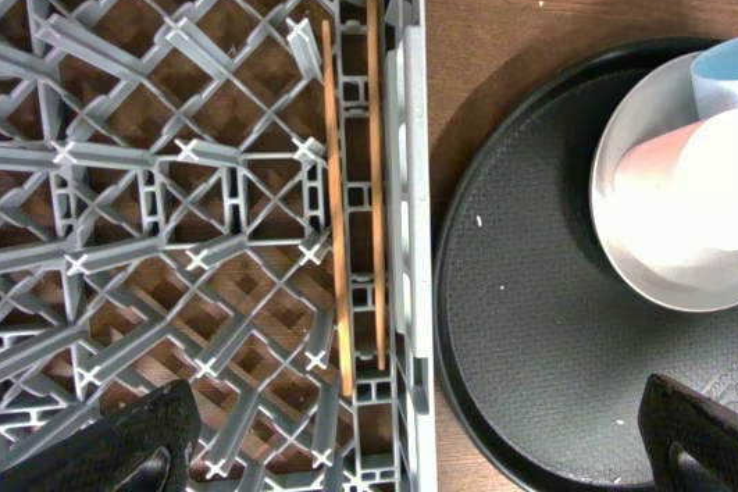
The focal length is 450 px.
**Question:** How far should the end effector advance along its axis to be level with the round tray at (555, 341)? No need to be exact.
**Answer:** approximately 20 cm

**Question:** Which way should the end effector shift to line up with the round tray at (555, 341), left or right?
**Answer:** right

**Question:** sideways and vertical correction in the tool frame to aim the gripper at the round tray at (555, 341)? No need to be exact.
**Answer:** 10 cm to the right and 15 cm down

